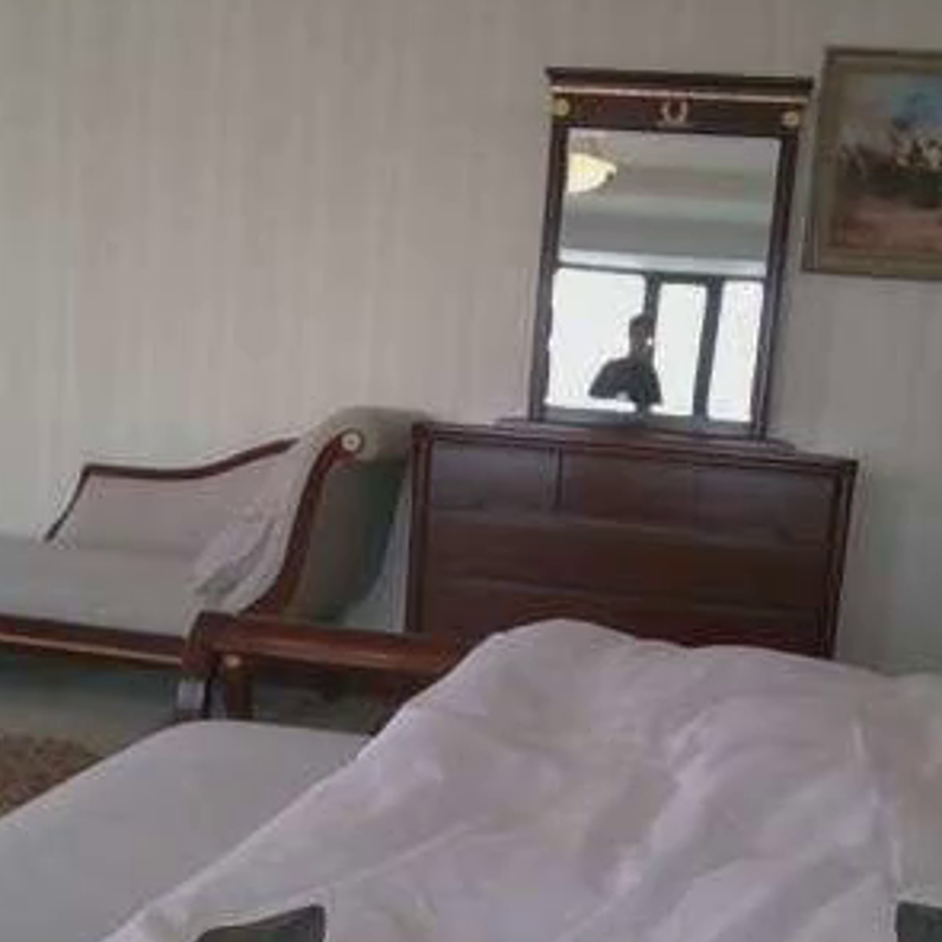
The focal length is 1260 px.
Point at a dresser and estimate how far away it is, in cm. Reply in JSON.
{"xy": [678, 538], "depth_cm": 323.4}
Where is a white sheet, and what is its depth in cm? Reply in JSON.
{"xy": [614, 835], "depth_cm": 98.2}
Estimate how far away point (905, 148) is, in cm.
342.1
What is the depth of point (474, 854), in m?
0.899
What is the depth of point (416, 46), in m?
3.572
